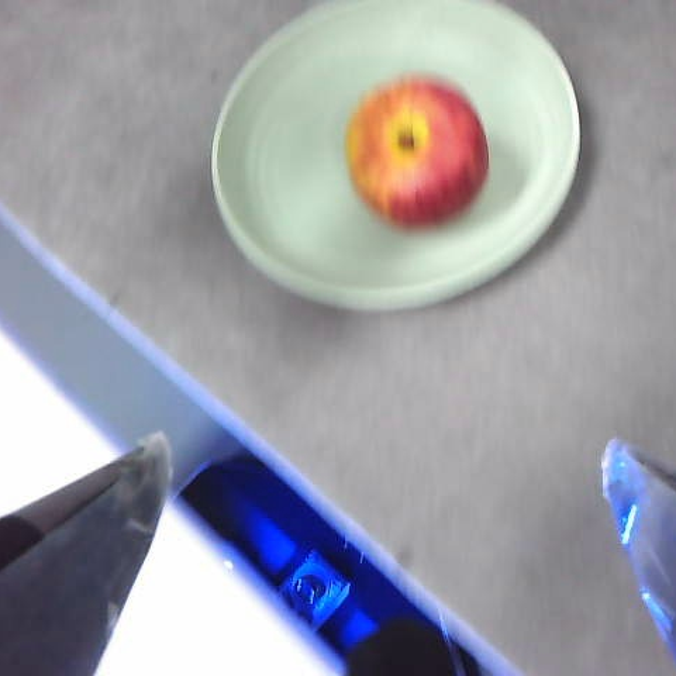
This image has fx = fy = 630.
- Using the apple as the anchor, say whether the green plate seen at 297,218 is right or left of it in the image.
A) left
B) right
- A
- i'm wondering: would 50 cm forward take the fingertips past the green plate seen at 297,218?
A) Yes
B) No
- A
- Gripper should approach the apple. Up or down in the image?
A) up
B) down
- A
